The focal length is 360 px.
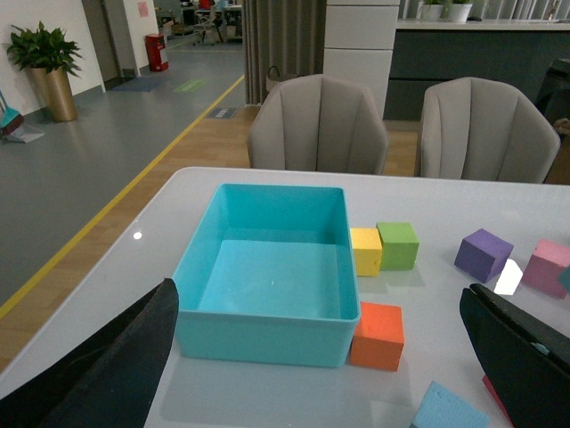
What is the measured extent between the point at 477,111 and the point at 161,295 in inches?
44.58

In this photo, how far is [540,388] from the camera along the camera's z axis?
74mm

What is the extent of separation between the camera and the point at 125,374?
7.3cm

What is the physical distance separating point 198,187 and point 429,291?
1.939 ft

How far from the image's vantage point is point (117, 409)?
0.235 ft

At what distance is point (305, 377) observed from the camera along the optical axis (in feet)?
1.481

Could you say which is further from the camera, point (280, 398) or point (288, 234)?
point (288, 234)

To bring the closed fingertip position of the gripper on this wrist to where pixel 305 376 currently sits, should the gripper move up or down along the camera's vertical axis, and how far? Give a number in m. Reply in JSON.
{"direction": "down", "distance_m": 0.180}

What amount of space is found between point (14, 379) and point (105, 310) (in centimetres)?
13.4

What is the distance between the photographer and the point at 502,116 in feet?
3.280

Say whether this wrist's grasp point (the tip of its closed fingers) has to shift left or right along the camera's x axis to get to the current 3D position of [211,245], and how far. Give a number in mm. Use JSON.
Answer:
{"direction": "left", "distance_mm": 135}

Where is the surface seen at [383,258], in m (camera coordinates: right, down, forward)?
(0.167, 0.066, 0.601)

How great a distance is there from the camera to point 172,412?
1.363 feet

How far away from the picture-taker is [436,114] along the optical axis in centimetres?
99.0

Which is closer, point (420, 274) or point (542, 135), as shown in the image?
point (420, 274)

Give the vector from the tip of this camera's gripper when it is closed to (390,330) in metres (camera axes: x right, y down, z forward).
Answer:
(0.121, 0.115, 0.333)

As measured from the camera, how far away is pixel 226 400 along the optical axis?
427 millimetres

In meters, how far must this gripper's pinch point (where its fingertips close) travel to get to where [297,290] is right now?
0.486

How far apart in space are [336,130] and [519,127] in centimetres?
51.7

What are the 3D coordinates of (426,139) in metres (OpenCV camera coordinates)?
(0.399, -0.224, 0.997)

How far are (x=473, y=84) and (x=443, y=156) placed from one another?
216 mm

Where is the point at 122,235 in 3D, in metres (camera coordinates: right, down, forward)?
(-0.329, 0.034, 0.718)

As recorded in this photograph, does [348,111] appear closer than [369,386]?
No

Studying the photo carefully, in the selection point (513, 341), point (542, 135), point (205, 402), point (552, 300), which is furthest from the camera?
point (542, 135)

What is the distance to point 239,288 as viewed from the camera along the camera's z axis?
58.2 centimetres

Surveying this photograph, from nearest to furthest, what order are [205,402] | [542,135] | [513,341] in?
[513,341] → [205,402] → [542,135]

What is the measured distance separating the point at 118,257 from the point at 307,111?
2.119 feet
